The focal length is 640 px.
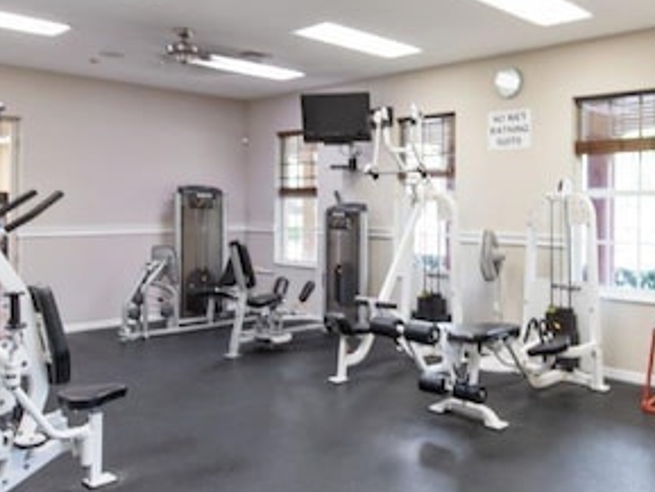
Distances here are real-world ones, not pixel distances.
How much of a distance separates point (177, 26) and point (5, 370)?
3.09 meters

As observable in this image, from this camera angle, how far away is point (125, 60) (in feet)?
21.4

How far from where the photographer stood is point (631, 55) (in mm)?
4651

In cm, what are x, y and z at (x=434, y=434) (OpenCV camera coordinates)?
(66, 113, 385)

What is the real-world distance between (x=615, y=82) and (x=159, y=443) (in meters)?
4.11

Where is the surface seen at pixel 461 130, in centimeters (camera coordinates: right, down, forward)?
(131, -111, 600)

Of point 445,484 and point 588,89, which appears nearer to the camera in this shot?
point 445,484

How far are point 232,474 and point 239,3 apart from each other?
3024mm

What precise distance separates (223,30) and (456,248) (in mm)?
2557

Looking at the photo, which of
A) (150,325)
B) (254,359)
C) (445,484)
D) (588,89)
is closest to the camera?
(445,484)

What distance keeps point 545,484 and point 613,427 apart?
0.99m

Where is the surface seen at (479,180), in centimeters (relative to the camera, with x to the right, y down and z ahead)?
(145, -62, 585)

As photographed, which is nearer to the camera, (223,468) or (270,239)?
(223,468)

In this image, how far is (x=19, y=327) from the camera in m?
3.15

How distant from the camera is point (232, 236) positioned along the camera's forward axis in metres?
8.70

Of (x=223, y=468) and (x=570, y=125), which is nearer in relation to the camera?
(x=223, y=468)

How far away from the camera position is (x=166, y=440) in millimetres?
4004

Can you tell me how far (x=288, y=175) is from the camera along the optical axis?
828cm

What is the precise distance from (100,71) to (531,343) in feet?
17.0

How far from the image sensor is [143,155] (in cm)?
793

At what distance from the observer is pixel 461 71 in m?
5.99

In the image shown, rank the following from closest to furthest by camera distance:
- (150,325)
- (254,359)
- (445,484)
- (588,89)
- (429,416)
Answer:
(445,484) → (429,416) → (588,89) → (254,359) → (150,325)

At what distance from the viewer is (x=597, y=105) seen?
16.6 ft
